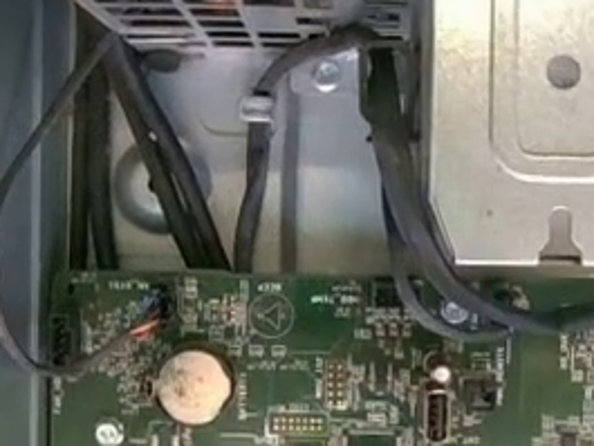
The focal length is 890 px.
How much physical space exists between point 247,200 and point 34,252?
2.35 inches

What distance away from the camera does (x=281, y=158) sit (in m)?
0.260

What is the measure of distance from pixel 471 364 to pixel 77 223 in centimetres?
11.9

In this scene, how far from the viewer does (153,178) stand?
25.5 centimetres

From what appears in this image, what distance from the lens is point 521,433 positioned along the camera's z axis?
24.4 centimetres

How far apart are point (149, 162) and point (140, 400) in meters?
0.066

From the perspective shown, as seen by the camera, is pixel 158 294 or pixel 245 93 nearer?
pixel 158 294

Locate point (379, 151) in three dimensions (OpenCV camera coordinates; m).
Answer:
(0.017, -0.014, 0.175)

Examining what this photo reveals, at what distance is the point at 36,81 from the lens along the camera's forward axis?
0.237 m

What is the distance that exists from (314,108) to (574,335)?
98mm

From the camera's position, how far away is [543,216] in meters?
0.161

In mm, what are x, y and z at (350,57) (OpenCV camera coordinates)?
(16, -47, 253)

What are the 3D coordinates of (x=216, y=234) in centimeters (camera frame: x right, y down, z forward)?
(-2.3, 0.3, 26.0)

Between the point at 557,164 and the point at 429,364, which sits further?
the point at 429,364

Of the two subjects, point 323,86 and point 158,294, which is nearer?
point 158,294

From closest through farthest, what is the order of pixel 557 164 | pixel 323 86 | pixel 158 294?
pixel 557 164, pixel 158 294, pixel 323 86

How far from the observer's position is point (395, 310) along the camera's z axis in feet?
0.801

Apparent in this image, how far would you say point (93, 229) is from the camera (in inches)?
10.29

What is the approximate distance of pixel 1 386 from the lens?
0.220m

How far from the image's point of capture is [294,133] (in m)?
0.259

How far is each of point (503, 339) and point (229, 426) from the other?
79 millimetres

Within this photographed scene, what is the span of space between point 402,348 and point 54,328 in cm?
9.3

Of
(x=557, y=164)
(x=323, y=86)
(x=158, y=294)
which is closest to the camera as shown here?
(x=557, y=164)
